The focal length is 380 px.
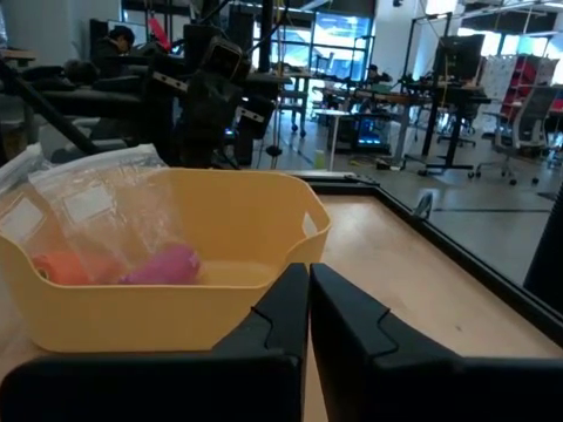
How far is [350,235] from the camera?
0.593m

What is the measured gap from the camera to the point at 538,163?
4.660 meters

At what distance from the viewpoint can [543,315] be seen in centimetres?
40.8

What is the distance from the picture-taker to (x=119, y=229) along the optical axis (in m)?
0.335

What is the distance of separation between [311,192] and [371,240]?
225 mm

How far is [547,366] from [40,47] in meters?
4.838

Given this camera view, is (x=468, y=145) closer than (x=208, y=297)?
No

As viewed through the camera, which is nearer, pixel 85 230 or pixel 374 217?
pixel 85 230

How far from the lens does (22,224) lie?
277 mm

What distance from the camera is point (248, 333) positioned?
64mm

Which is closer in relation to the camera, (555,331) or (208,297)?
(208,297)

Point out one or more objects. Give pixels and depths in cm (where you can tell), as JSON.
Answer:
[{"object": "clear zip bag", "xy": [93, 199]}, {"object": "bandage", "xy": [164, 266], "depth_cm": 35.6}]

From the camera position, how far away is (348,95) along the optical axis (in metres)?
4.734

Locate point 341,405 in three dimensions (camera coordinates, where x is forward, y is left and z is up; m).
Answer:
(0.073, -0.012, -0.038)

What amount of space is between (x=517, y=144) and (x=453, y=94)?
3.300 ft

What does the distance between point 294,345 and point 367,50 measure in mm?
5377

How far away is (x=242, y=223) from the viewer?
453 millimetres

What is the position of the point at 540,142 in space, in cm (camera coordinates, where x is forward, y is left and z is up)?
(445.3, -299.1, 79.3)
